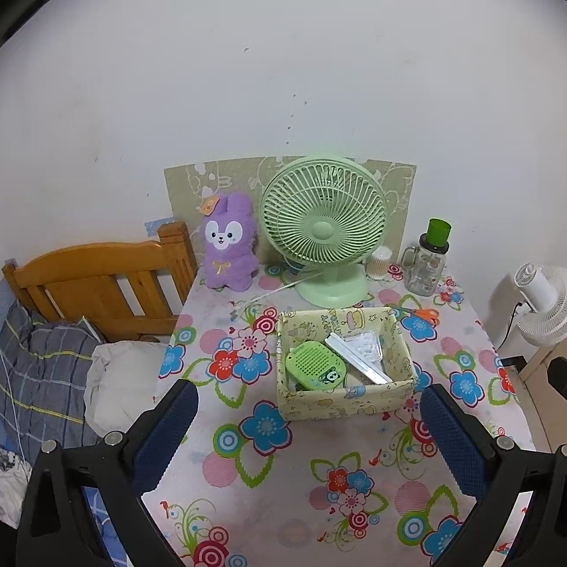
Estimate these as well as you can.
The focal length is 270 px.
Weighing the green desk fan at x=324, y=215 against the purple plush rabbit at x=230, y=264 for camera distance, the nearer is the green desk fan.
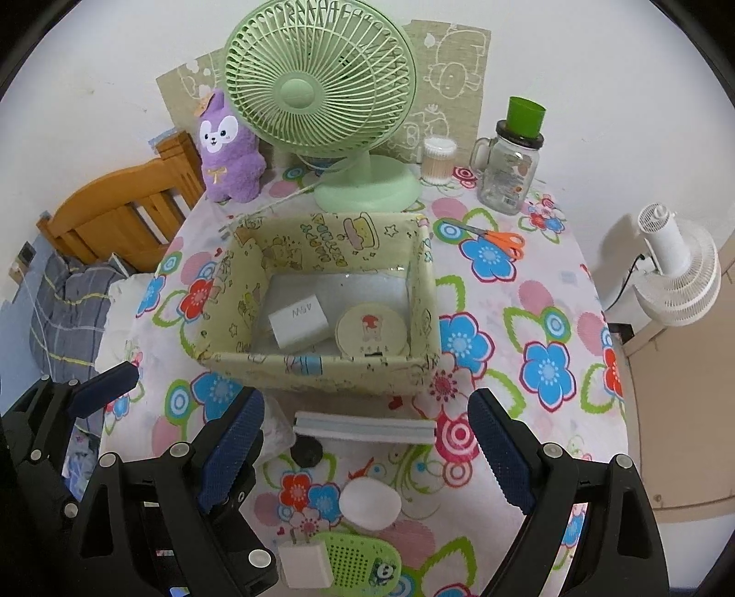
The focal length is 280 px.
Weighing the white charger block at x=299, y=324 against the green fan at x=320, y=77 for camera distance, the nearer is the green fan.
